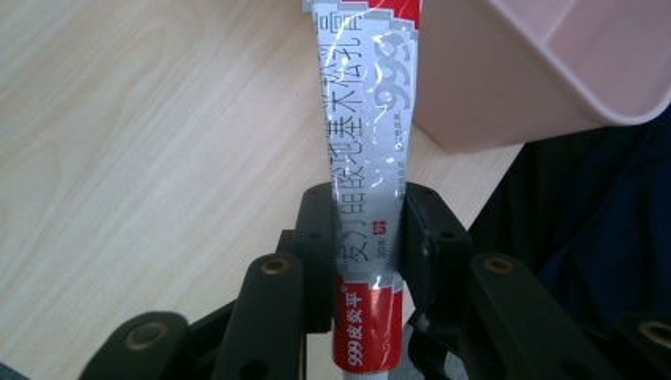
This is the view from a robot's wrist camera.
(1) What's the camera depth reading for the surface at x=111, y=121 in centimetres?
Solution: 21.2
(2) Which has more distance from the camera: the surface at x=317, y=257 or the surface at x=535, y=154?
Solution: surface at x=535, y=154
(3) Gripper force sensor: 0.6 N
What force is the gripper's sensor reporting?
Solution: 0.6 N
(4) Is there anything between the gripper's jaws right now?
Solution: Yes, there is.
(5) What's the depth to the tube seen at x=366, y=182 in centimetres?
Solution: 9.3
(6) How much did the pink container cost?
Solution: The photo doesn't show what the container cost, so I can't tell.
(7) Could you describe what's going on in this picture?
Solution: A black gripper is holding a red and silver tube with Chinese writing on it above a light wood-grain surface. A pale pink container sits at the upper right, and there is dark fabric along the right side.
